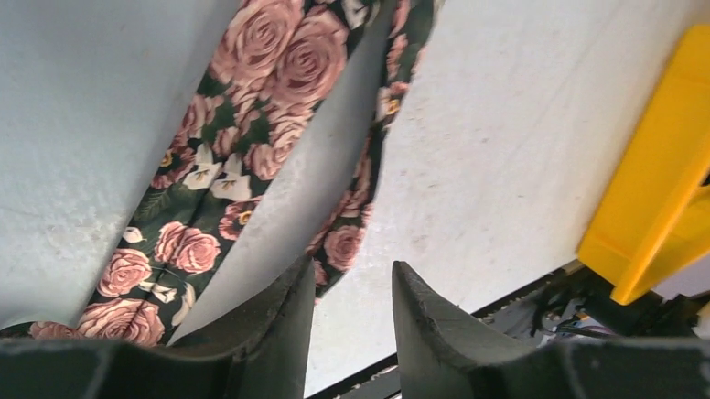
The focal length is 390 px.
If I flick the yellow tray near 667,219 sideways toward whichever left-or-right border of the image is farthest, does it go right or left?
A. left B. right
A. left
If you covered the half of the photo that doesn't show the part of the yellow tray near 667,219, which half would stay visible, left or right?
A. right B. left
A. right
